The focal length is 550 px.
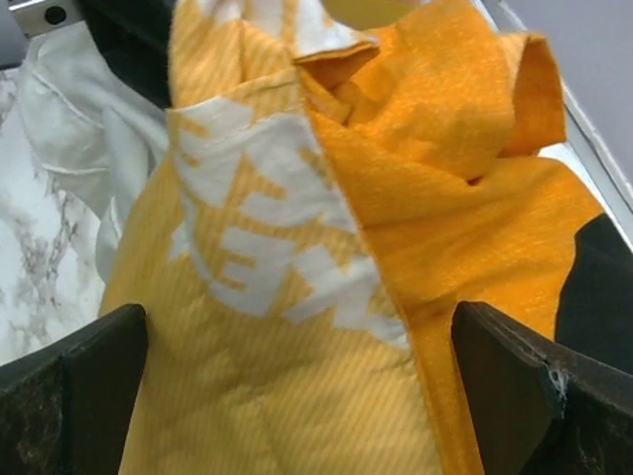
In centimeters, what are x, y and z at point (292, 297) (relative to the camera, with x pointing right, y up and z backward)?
(-0.6, -1.4, -12.5)

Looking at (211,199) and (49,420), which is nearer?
(49,420)

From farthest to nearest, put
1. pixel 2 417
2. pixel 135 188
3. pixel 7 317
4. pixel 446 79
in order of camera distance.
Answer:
1. pixel 7 317
2. pixel 135 188
3. pixel 446 79
4. pixel 2 417

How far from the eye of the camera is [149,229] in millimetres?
146

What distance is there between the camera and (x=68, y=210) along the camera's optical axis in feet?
2.070

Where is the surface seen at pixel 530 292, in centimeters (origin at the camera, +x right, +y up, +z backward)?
(5.9, -1.5, -15.0)

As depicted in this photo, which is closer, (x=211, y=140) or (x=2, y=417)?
(x=2, y=417)

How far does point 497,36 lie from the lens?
143 mm

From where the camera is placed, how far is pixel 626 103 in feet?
2.050

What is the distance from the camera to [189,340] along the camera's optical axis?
0.135 meters

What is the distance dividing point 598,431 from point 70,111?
0.179 metres

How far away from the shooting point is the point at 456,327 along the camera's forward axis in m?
0.146

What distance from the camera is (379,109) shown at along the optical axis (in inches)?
5.19

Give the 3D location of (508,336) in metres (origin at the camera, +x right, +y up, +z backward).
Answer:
(0.040, -0.020, -0.112)

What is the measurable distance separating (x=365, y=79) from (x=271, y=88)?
35 millimetres

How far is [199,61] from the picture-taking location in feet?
0.363

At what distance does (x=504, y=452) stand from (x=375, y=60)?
9.7 cm

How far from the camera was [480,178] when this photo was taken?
0.473ft

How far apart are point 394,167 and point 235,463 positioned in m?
0.079

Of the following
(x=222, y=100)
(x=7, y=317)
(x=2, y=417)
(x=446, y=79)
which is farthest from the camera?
(x=7, y=317)

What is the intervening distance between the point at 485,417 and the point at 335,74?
0.277 feet

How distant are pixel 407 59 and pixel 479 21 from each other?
23mm

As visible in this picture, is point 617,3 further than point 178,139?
Yes
